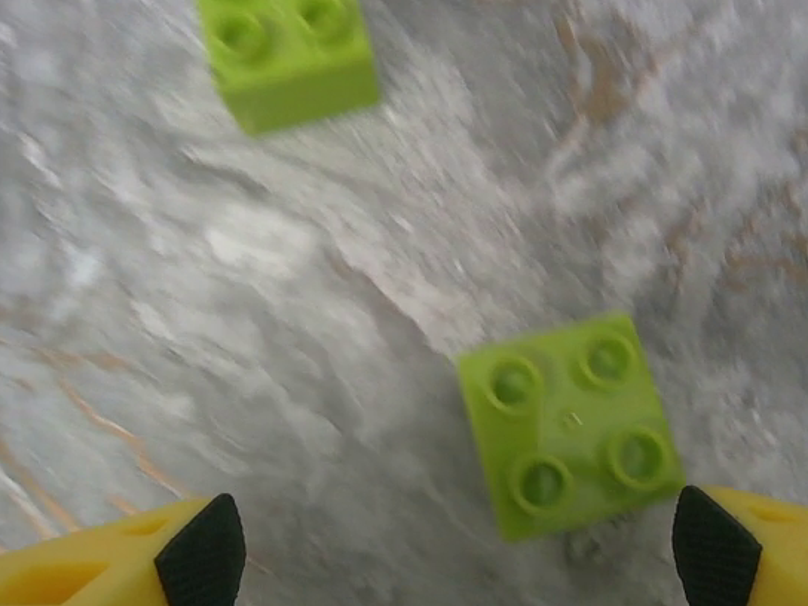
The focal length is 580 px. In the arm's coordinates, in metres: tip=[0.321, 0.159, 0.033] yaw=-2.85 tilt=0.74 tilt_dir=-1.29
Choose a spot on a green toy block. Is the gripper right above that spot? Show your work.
Green toy block: at (562, 403)
Going straight down, the gripper lands at: (455, 514)
Offset right in the image ≈ 0.018 m
Offset up in the image ≈ 0.019 m
Image right, in the arm's axes = (cos(yaw), sin(yaw)) = (cos(-2.85), sin(-2.85)) = (-0.958, -0.287)
Image up, in the arm's axes = (-sin(yaw), cos(yaw)) = (0.287, -0.958)
Move = offset right · image right + offset up · image up = 0.018 · (-0.958, -0.287) + 0.019 · (0.287, -0.958) = (-0.012, -0.023) m
New position = tip + move = (0.321, 0.159) + (-0.012, -0.023) = (0.309, 0.136) m
Distance to move = √((-0.012)² + (-0.023)²) = 0.026 m
Lined up (within 0.02 m)? 0.026 ≥ 0.02, so no
